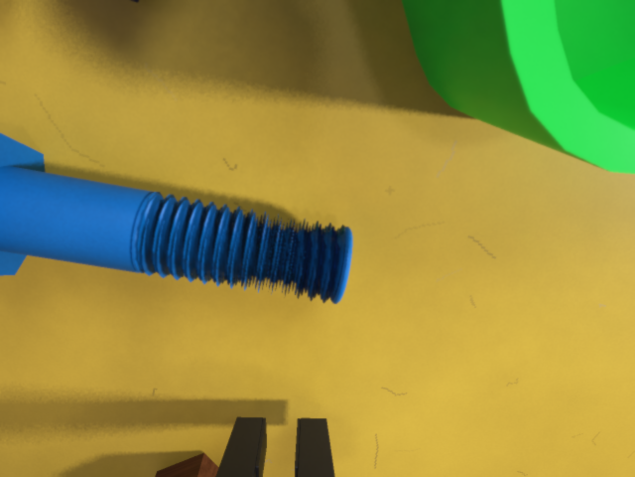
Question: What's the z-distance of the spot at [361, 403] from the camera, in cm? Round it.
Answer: Approximately 14 cm

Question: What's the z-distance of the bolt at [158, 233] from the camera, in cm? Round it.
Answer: Approximately 8 cm

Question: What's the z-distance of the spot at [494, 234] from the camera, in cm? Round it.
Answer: Approximately 11 cm

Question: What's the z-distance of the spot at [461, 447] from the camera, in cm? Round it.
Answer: Approximately 15 cm

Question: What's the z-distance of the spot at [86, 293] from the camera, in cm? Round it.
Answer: Approximately 12 cm

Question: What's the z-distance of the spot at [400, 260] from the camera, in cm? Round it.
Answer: Approximately 11 cm

